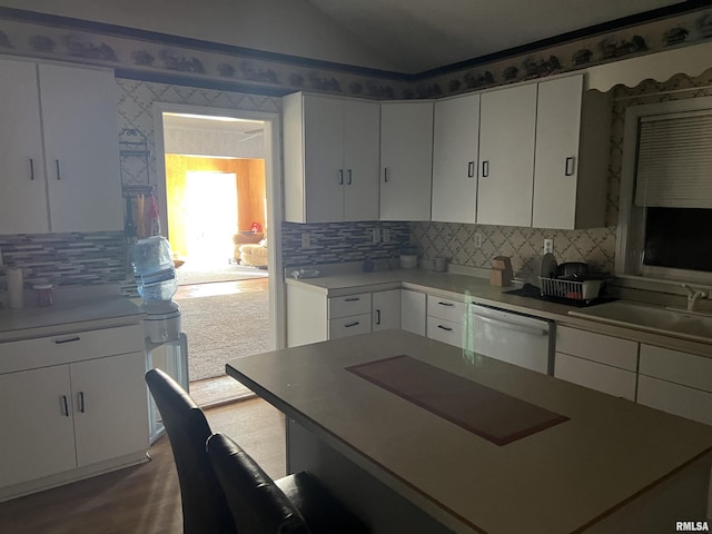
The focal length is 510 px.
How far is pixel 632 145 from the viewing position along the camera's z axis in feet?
10.0

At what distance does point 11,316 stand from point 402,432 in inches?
94.0

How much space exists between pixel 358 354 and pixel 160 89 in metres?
2.37

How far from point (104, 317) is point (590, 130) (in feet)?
9.77

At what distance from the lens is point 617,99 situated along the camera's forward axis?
121 inches

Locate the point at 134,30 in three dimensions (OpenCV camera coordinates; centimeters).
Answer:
(-137, -146, 316)

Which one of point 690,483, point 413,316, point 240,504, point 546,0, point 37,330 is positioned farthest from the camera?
point 413,316

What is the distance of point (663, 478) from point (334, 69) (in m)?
3.61

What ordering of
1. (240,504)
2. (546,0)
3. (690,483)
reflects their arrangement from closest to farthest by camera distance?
(240,504) → (690,483) → (546,0)

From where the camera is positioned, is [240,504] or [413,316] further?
[413,316]

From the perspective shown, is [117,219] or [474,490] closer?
[474,490]

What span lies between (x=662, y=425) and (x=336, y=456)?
3.28ft

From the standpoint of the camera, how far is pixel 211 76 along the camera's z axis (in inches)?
137

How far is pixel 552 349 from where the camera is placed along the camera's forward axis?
285 centimetres

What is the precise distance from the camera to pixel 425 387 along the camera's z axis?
5.58ft

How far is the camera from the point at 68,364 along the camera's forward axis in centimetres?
268

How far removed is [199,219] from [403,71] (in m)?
8.73

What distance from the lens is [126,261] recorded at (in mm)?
3305

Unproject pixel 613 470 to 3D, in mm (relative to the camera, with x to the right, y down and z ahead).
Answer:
(594, 469, 1178)

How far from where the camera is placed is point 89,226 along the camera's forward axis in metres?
2.93

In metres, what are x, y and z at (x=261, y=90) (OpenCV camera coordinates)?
(-0.69, -1.29, 3.75)

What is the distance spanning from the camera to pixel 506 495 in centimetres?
108

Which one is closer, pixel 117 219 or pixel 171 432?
pixel 171 432
